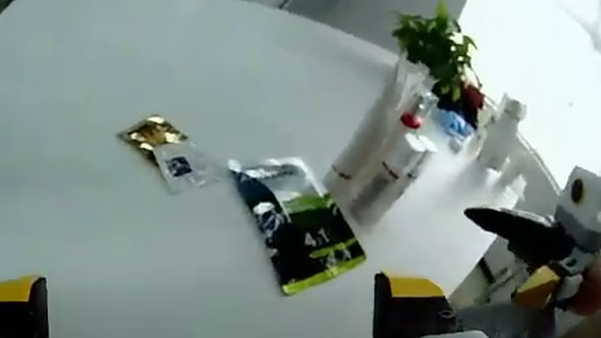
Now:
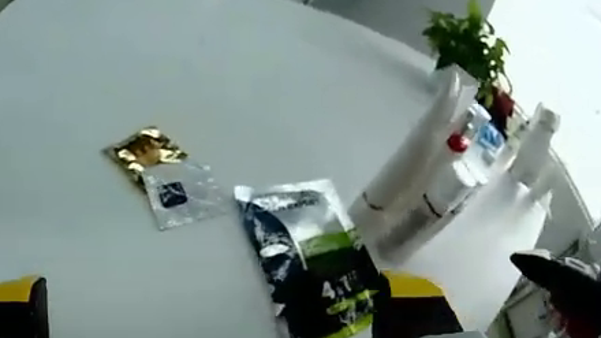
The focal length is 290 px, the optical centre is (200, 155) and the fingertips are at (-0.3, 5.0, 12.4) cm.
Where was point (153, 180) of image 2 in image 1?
[163, 155]
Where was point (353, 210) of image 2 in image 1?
[326, 179]
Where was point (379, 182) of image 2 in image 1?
[345, 155]
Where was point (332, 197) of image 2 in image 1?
[308, 170]
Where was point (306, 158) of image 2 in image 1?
[285, 139]
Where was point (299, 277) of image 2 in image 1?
[285, 228]
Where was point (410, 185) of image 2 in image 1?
[371, 157]
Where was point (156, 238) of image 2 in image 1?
[166, 201]
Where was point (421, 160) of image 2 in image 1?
[379, 136]
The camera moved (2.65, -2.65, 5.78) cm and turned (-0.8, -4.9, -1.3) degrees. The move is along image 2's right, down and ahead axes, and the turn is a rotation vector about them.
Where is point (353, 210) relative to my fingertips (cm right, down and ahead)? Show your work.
Match in image 1: (326, 179)
Lens distortion: too large to triangulate
Depth ≈ 26.5 cm
Right of the camera ≈ 15.7 cm
Down from the camera ≈ 5.6 cm
Offset = (right, down, depth) - fingertips = (15.7, 5.6, 26.5) - (-0.3, 5.0, 12.4) = (16.0, 0.6, 14.1) cm
If I closed now, would that point be between the fingertips? no
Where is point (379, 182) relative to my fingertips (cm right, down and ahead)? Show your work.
Match in image 1: (345, 155)
Lens distortion: too large to triangulate
Depth ≈ 23.1 cm
Right of the camera ≈ 16.5 cm
Down from the camera ≈ 2.5 cm
Offset = (right, down, depth) - fingertips = (16.5, 2.5, 23.1) - (-0.3, 5.0, 12.4) = (16.8, -2.5, 10.7) cm
If I closed now, would that point be between the fingertips? no
